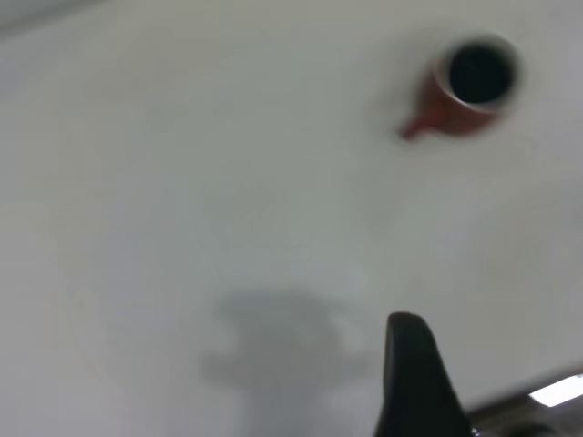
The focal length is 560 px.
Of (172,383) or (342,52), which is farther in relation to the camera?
(342,52)

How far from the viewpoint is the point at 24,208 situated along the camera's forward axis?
0.604 metres

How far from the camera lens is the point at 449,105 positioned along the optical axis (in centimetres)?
51.8

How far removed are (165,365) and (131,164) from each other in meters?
0.217

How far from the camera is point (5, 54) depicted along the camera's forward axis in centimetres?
62.8

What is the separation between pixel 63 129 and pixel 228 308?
10.50 inches

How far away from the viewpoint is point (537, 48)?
1.989 ft

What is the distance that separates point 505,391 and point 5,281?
526mm

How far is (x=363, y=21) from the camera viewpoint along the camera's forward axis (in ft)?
2.027

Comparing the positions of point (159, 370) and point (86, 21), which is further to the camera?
point (86, 21)

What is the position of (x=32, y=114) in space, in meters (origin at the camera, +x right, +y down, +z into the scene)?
(-0.291, -0.122, 0.618)

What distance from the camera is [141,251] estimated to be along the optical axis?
0.593m

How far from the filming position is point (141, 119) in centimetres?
61.3

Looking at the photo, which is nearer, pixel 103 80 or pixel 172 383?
pixel 172 383

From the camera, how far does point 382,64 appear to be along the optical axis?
2.004ft

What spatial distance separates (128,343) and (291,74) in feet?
1.102

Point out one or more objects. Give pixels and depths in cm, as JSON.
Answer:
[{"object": "cup", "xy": [465, 90], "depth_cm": 52.6}]

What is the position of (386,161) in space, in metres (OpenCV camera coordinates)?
(0.095, -0.068, 0.597)
